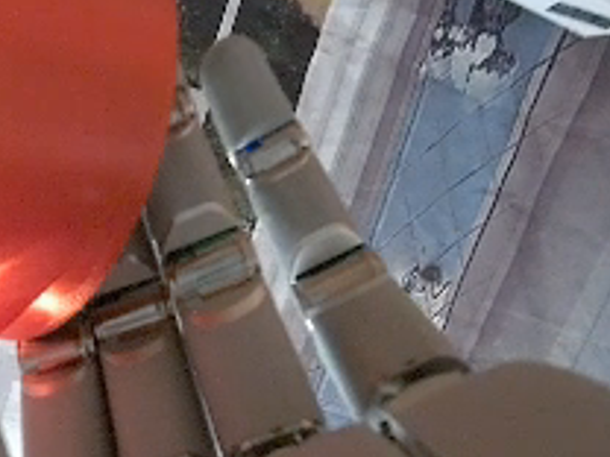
Give me the direct distance from the roll at (19, 77) to the surface at (485, 300).
68 cm
Give me the direct distance from the surface at (382, 77) to the surface at (133, 391).
57 cm
Give me the direct distance from the surface at (370, 118) to the surface at (485, 101).
11 cm
Give me the direct distance from the surface at (86, 256) to the surface at (588, 367).
73 cm
What's the range from the camera to the surface at (588, 367)?
77 cm
In this image, is the roll at (19, 77) over 20 cm away from the camera? (Y/N)
N
i need the depth for the surface at (133, 391)
11 cm
So which is further, the surface at (86, 256) or the surface at (485, 101)?
the surface at (485, 101)
